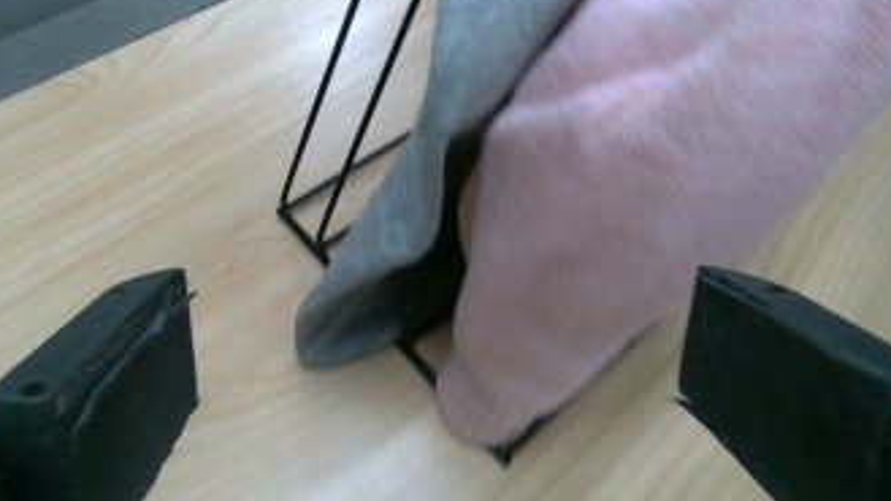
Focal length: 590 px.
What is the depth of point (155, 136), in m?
0.325
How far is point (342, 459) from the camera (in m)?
0.229
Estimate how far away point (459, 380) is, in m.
0.216
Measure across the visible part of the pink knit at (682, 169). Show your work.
Real size ≈ 6.2 cm
Opposite edges: (543, 55), (763, 236)
Apparent size = √((763 - 543)² + (236 - 55)²) = 285 px
